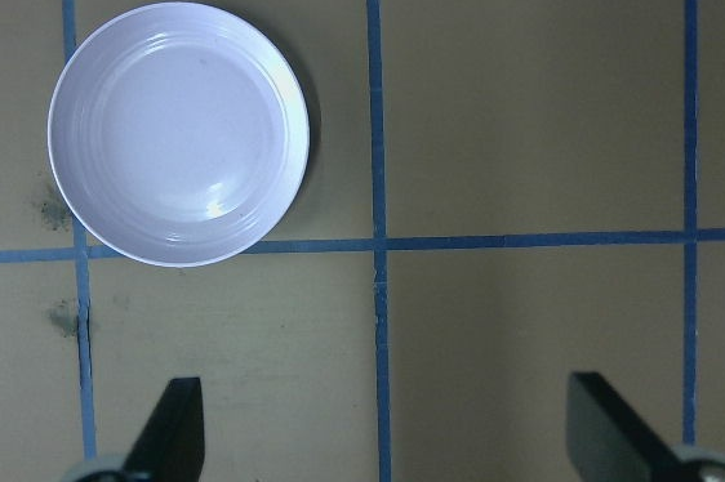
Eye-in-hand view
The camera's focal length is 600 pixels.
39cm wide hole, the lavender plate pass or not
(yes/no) Yes.
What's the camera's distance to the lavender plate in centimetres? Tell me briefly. Around 47.5cm.
